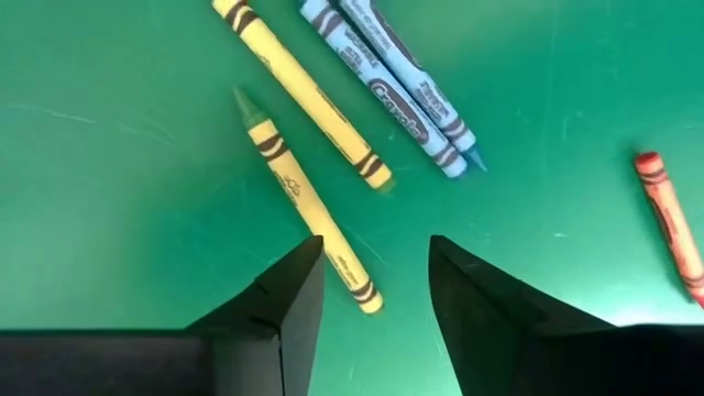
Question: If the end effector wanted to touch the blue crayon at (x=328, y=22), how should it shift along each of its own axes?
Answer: left: 17 mm, up: 67 mm, forward: 28 mm

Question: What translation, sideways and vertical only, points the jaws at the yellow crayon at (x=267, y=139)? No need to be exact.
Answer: left: 36 mm, up: 33 mm

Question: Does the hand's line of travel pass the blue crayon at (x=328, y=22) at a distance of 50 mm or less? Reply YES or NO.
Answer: NO

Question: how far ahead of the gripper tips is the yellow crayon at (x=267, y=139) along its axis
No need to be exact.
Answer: 17 mm

